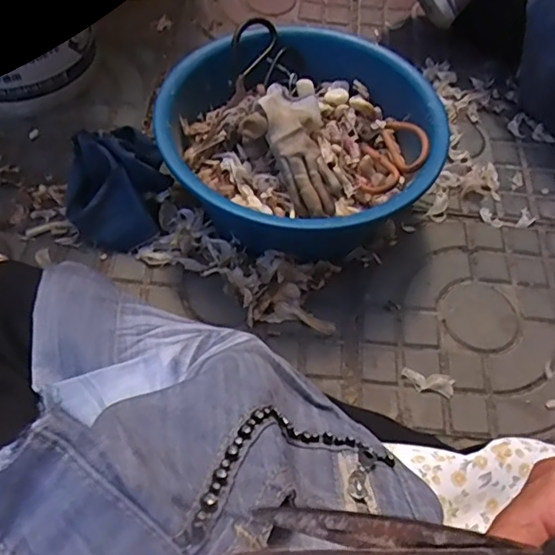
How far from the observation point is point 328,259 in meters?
0.70

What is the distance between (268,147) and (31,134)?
0.37 meters

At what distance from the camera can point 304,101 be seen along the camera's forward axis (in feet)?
2.37

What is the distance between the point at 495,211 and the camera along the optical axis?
0.76m

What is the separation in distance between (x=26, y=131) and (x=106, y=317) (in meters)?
0.43

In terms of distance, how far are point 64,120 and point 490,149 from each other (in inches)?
24.11

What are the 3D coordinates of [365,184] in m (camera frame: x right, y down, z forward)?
(0.105, -0.111, 0.673)

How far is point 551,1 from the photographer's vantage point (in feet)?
2.39

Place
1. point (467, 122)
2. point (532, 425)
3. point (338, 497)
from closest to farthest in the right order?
point (338, 497) < point (532, 425) < point (467, 122)

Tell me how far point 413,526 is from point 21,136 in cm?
77.7

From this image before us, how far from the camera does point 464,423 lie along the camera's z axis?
24.02 inches

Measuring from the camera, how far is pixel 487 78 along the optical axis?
871mm

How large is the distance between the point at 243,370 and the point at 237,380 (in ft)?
0.04

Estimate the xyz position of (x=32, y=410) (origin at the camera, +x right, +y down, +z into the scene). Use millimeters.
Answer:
(-186, 101, 427)

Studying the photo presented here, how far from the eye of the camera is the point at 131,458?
0.18 meters

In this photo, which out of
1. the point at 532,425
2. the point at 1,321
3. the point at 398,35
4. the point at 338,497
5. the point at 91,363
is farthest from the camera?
the point at 398,35

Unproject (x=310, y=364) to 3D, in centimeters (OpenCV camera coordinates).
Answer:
(3.8, 10.0, 64.2)

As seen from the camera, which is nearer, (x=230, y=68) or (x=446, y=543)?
(x=446, y=543)

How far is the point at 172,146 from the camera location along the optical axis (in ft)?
2.04

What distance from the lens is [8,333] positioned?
0.51 m

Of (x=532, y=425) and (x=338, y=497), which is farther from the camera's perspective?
(x=532, y=425)

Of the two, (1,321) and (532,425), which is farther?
(532,425)

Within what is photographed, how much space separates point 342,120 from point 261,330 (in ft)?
0.98
